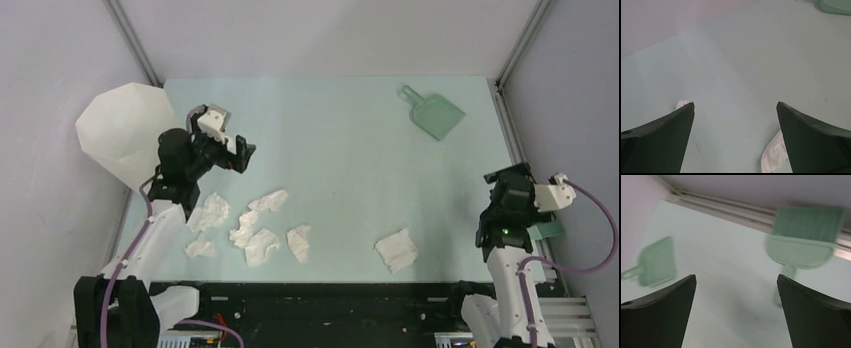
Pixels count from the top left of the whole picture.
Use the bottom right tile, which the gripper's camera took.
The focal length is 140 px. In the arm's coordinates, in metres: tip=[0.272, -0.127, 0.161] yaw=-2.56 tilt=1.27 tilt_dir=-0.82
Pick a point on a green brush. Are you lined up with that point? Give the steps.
Green brush: pixel (804, 243)
Spot straight below the gripper: (771, 290)
Offset right in the image ≈ 0.071 m
Offset up in the image ≈ 0.083 m
Image right, in the arm's axes = (cos(yaw), sin(yaw)) = (cos(-2.56), sin(-2.56)) = (-0.836, -0.549)
Image up, in the arm's axes = (-sin(yaw), cos(yaw)) = (0.549, -0.836)
Move = offset right · image right + offset up · image up = 0.071 · (-0.836, -0.549) + 0.083 · (0.549, -0.836) = (-0.014, -0.108) m
Target = tip + move = (0.272, -0.127) + (-0.014, -0.108) = (0.258, -0.235) m
Length of the move = √((-0.014)² + (-0.108)²) = 0.109 m
Lined up (within 0.02 m)? 0.109 ≥ 0.02, so no
